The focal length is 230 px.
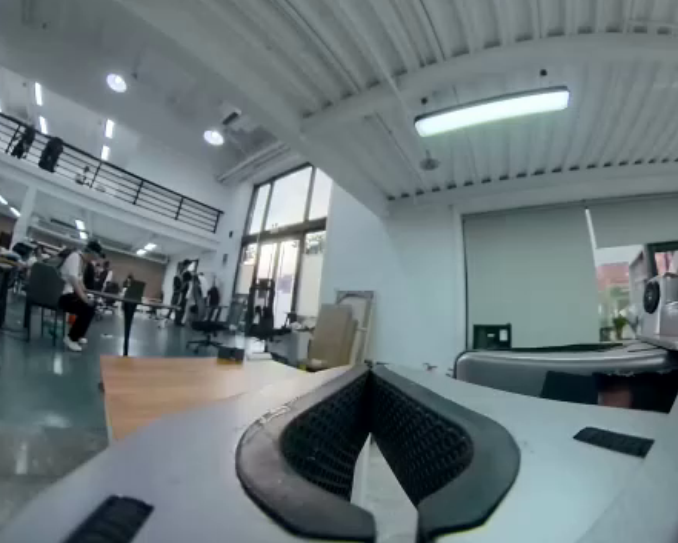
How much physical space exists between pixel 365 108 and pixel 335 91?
0.321 m

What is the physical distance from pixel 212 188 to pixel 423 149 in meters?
6.597

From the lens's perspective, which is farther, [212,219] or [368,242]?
[212,219]

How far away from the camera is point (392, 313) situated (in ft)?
10.722

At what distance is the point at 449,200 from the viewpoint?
2966mm

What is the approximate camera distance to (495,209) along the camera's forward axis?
9.145 ft

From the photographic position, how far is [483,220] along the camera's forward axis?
288.5 centimetres

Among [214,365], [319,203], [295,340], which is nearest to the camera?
[214,365]

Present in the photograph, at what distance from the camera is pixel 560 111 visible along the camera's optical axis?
1290mm

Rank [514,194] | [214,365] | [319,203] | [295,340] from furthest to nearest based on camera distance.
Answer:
[319,203] > [295,340] > [514,194] > [214,365]

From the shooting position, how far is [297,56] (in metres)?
1.350

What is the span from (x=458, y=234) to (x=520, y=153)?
4.318ft

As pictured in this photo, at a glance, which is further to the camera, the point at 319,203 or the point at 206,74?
the point at 319,203

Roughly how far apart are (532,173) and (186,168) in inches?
313.64

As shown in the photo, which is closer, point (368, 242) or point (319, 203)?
point (368, 242)

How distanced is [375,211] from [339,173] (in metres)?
1.035

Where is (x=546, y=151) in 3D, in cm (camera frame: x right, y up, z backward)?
(233.6, 133.9, -183.5)

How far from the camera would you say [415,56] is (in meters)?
1.242

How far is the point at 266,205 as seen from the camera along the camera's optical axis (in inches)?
244.73

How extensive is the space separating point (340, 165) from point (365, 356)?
2556 millimetres

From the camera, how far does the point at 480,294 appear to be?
276.0 cm

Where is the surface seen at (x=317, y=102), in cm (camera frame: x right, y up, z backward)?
(-22.9, 152.9, -181.7)

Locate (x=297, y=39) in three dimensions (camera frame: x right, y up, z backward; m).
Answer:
(-0.348, 1.642, -1.213)
